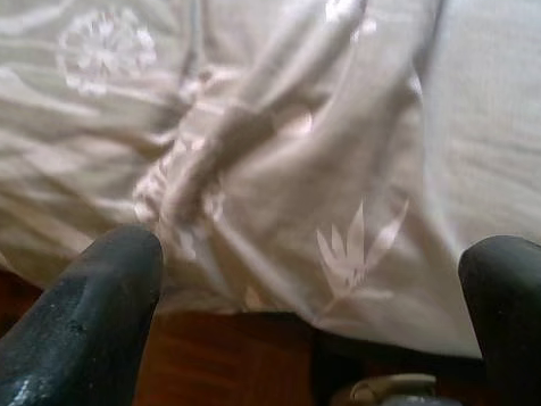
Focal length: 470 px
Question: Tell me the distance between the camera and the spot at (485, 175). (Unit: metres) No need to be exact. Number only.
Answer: 0.25

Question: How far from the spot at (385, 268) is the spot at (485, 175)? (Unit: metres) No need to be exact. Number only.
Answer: 0.07

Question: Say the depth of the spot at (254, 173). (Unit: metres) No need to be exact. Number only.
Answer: 0.26

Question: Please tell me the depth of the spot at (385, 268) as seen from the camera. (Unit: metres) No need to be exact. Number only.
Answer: 0.26

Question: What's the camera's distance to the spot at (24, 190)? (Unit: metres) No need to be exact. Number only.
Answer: 0.28

